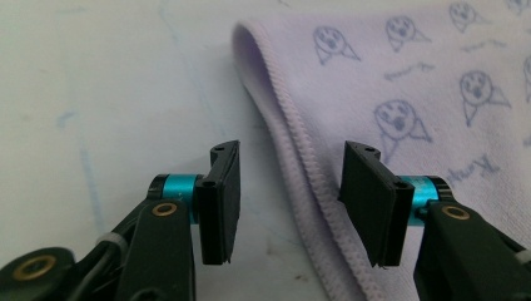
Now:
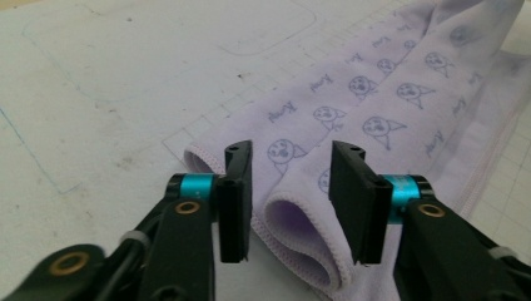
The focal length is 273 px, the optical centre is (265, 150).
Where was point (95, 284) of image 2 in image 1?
on the gripper
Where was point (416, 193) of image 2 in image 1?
on the gripper
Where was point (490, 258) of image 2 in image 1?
on the gripper
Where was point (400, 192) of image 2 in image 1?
on the gripper
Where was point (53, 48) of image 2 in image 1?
[201, 57]
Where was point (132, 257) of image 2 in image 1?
on the gripper
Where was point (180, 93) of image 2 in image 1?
hidden
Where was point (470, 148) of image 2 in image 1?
out of view
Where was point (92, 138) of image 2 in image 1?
out of view
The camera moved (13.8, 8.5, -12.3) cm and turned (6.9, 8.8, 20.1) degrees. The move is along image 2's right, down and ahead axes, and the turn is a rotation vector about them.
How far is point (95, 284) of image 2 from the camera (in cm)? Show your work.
Match in image 1: it moves with the camera, so can't triangulate
Depth by eye ≈ 5.1 cm
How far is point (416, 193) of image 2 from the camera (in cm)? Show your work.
Match in image 1: it moves with the camera, so can't triangulate
Depth by eye ≈ 7.8 cm
